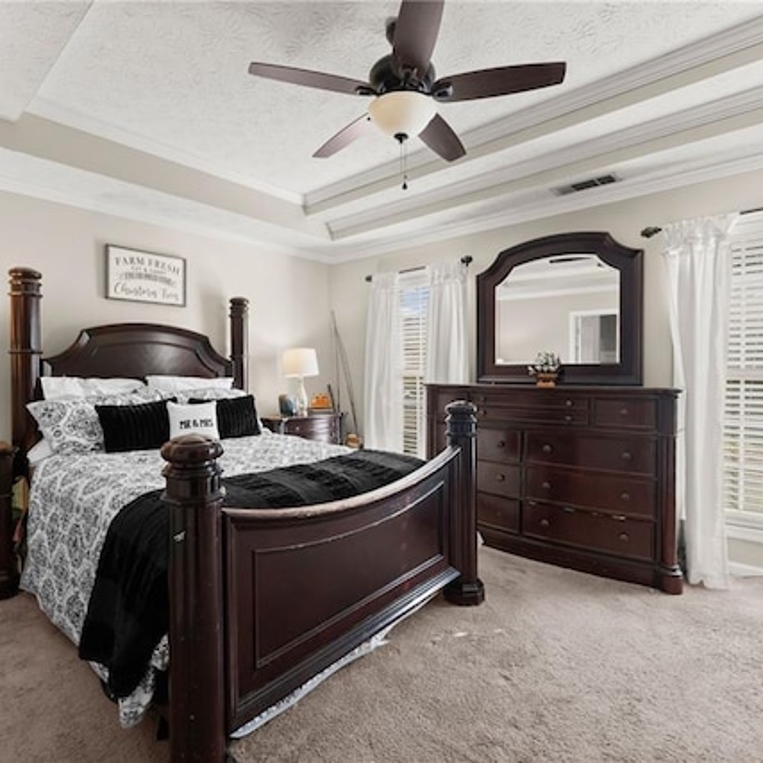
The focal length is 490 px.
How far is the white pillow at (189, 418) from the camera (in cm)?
310.5
